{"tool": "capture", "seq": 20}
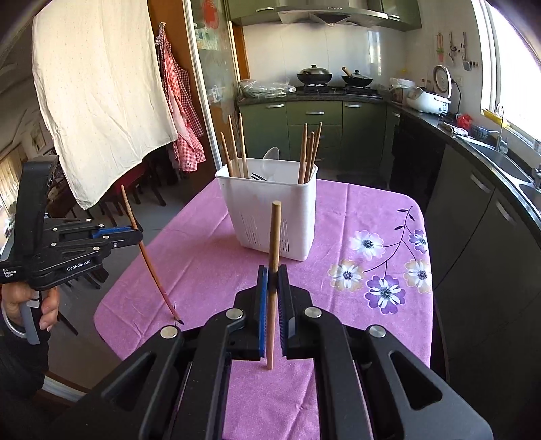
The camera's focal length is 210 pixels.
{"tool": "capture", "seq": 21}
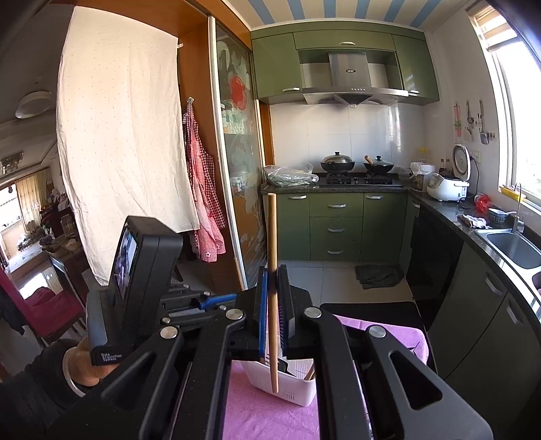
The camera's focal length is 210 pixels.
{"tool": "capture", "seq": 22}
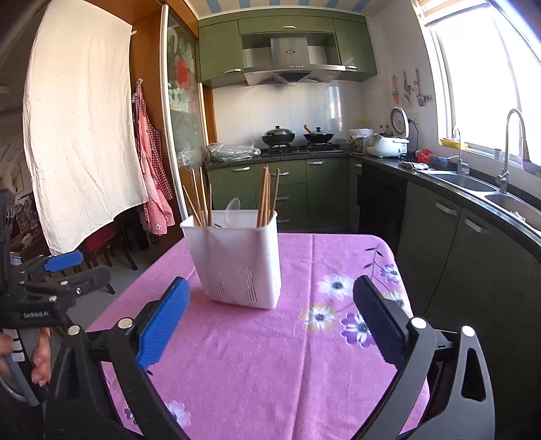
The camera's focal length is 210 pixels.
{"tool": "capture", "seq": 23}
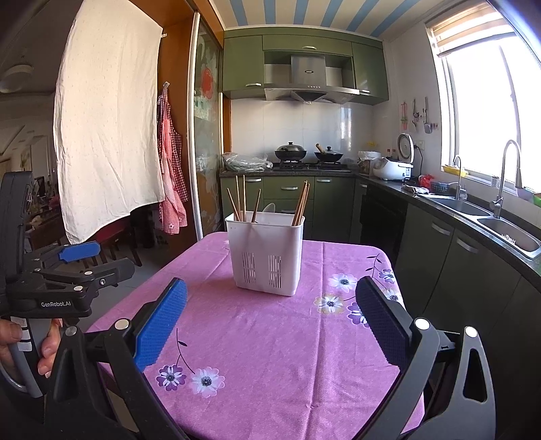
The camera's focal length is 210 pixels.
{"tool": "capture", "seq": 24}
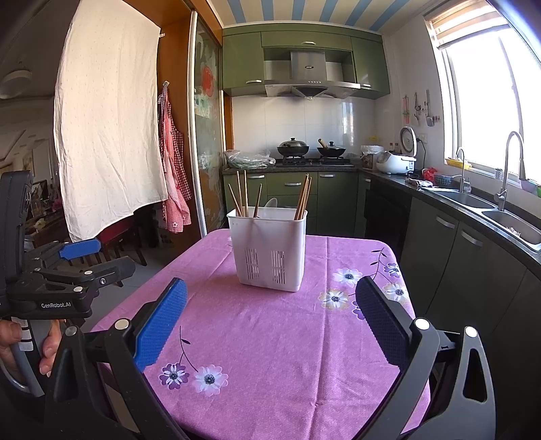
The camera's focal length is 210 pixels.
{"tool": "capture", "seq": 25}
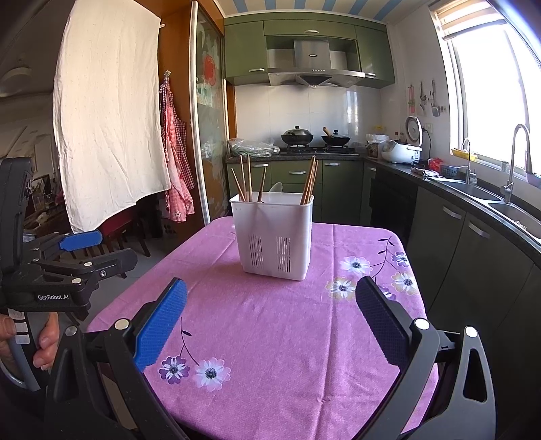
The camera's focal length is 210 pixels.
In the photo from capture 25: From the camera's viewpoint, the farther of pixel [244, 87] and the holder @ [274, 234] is pixel [244, 87].
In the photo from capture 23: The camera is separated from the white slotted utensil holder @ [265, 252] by 0.38 m.
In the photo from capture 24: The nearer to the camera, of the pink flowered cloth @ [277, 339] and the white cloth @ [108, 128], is the pink flowered cloth.
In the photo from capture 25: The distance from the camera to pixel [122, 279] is 1.48 m.
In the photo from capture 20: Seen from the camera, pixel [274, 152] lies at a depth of 0.31 m.
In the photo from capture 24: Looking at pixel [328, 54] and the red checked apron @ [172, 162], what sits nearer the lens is the red checked apron @ [172, 162].
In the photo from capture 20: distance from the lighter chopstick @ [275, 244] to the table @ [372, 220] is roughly 0.37 m
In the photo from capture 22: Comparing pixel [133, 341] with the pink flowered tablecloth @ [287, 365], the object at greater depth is the pink flowered tablecloth @ [287, 365].
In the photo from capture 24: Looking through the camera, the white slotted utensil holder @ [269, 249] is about 0.38 m away.
